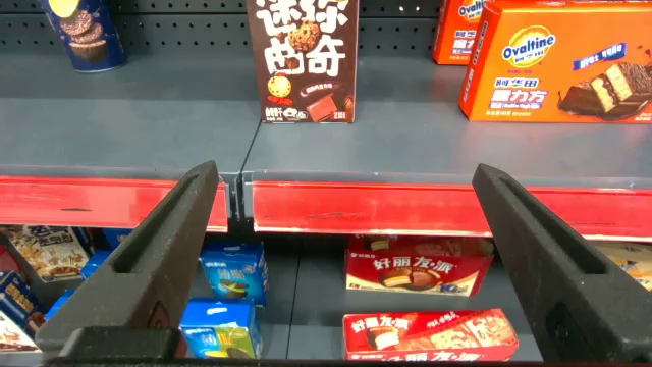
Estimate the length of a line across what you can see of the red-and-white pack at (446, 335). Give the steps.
Physical size ≈ 23.9 cm
Edge pixels: (344, 338), (515, 334)
Size in pixels = √((515 − 344)² + (338 − 334)²) = 171 px
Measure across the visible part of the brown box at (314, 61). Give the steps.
Physical size ≈ 9.1 cm
Edge pixels: (255, 61), (356, 61)
Size in pixels = 356 − 255 = 101 px
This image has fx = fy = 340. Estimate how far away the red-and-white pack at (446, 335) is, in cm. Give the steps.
Distance from the camera = focal length × physical size / size in pixels = 340 × 23.9 / 171 = 47.5 cm
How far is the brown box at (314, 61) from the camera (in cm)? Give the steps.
Distance from the camera = focal length × physical size / size in pixels = 340 × 9.1 / 101 = 30.6 cm
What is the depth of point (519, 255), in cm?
9.6
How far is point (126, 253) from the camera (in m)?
0.081
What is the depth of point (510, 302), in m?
0.626
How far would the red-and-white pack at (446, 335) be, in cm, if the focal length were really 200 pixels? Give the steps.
Distance from the camera = focal length × physical size / size in pixels = 200 × 23.9 / 171 = 28.0 cm
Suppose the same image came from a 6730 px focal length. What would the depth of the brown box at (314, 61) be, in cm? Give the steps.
Distance from the camera = focal length × physical size / size in pixels = 6730 × 9.1 / 101 = 606.4 cm
